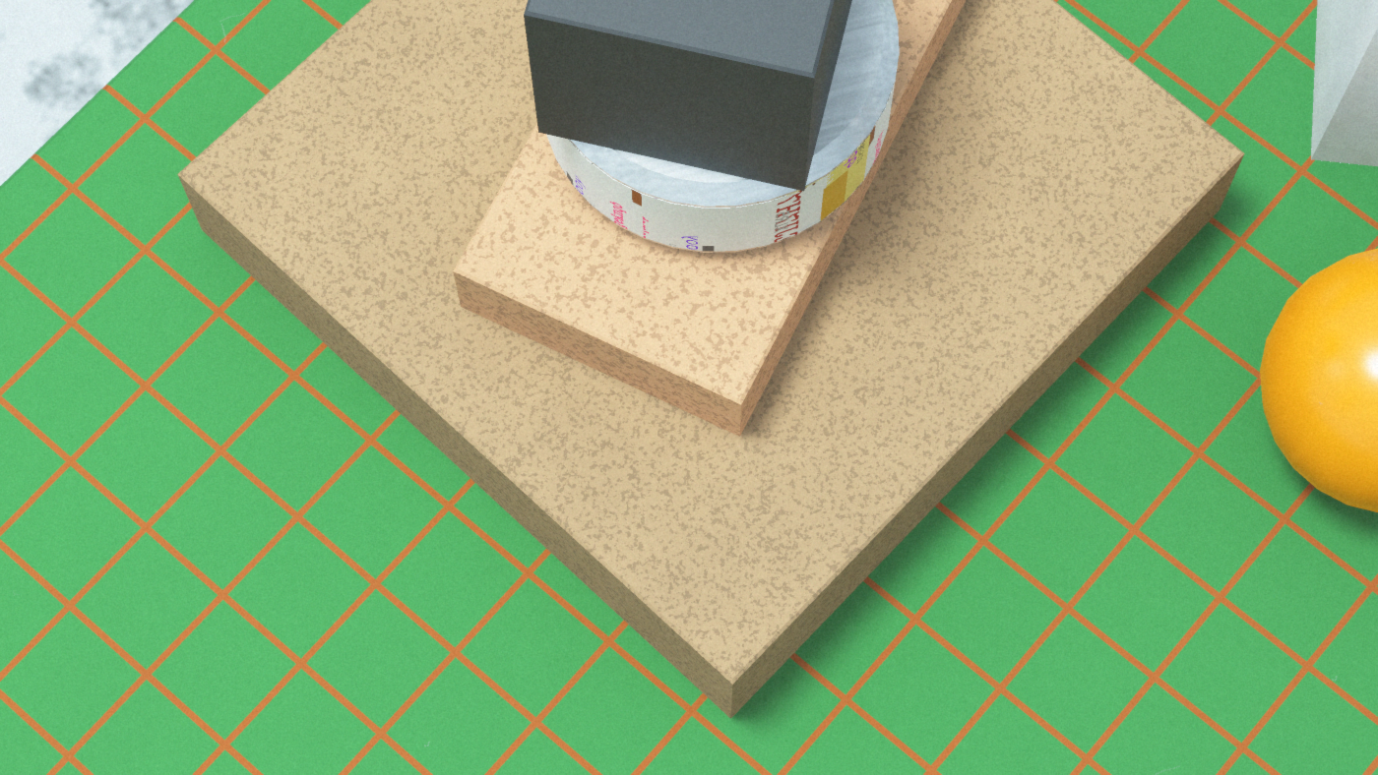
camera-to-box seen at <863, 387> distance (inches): 25.7
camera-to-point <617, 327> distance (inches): 24.8
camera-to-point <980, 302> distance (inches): 26.0
